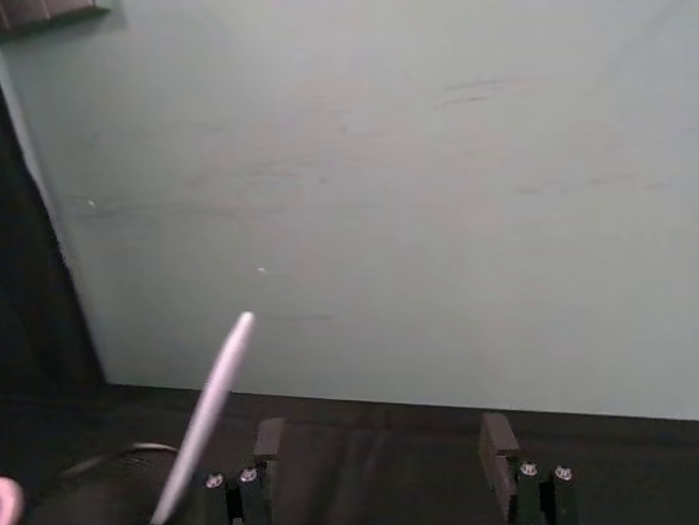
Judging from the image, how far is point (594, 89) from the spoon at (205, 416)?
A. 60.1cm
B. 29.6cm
A. 60.1cm

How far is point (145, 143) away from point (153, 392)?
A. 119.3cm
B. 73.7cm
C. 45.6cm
C. 45.6cm

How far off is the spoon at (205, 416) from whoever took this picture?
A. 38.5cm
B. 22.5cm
B. 22.5cm

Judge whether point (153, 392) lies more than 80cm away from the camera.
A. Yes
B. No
B. No

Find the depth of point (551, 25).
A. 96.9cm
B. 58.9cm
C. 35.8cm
B. 58.9cm

